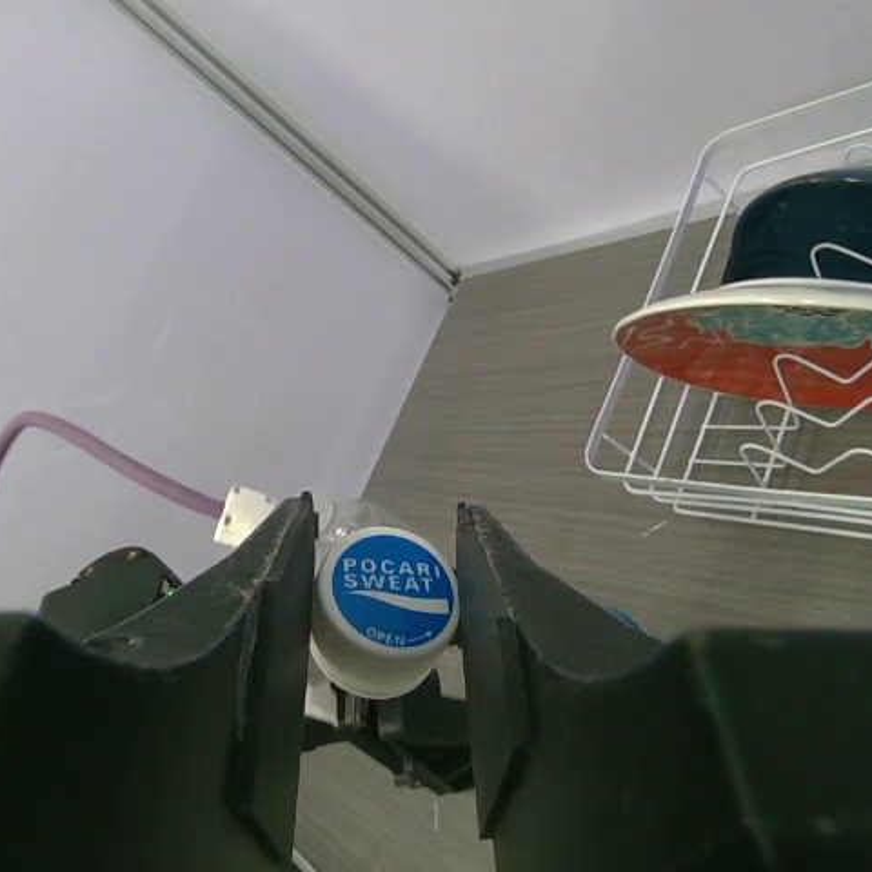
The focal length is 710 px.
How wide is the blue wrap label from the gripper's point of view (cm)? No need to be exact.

2 cm.

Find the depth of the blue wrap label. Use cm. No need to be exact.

13 cm.

